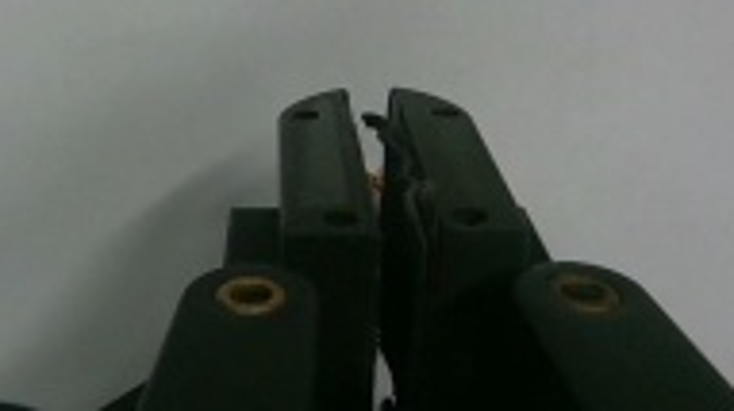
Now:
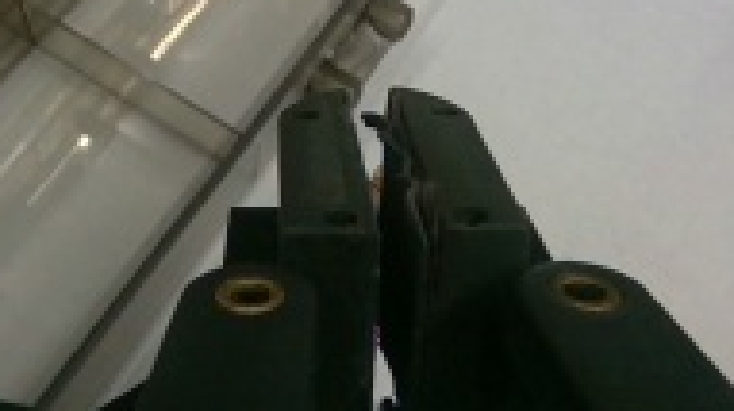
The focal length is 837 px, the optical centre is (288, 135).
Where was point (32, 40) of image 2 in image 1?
out of view
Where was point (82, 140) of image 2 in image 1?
out of view
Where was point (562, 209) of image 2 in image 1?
out of view
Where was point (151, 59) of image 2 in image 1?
out of view
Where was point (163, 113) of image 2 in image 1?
out of view
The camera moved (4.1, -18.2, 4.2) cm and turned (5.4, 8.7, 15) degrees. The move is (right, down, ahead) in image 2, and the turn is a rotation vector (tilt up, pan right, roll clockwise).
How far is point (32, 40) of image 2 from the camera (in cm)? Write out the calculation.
Match in image 1: out of view, so can't triangulate
Estimated depth ≈ 20.7 cm
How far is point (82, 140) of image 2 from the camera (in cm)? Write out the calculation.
Match in image 1: out of view, so can't triangulate
Estimated depth ≈ 19.7 cm
